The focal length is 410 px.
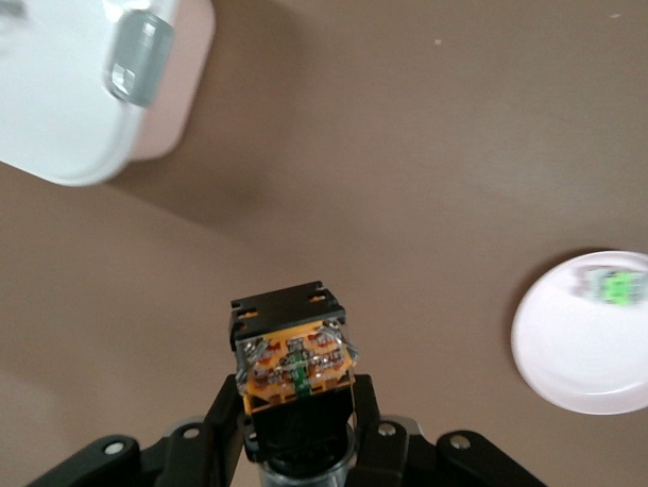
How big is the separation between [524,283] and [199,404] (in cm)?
42.6

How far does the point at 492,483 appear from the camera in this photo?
0.091 metres

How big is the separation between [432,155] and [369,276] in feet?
0.496

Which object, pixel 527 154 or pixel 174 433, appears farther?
pixel 527 154

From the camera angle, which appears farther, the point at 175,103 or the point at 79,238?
the point at 79,238

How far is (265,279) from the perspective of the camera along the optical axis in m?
0.490

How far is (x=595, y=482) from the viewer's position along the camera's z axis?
48.0 centimetres

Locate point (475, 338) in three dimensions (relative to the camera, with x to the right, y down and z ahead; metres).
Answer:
(0.174, 0.109, 0.469)

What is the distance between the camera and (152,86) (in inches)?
12.47

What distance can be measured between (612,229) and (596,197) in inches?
1.52

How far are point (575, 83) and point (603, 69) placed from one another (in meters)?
0.028

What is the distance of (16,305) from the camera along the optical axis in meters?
0.543

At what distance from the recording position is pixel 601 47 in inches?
15.84

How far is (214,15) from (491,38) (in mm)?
292

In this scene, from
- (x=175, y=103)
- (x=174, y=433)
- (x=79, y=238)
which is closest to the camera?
(x=174, y=433)

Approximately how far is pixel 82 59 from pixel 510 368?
51.6cm

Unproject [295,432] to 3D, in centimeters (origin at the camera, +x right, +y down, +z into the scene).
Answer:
(-0.8, 5.6, 12.2)

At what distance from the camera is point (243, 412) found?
0.147m

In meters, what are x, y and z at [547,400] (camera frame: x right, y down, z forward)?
(0.258, 0.181, 0.469)

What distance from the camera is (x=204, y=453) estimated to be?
10.5 cm

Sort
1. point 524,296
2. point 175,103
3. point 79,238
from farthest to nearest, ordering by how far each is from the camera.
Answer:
point 79,238 > point 524,296 > point 175,103

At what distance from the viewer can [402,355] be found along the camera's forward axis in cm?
48.5

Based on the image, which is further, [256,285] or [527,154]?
[256,285]
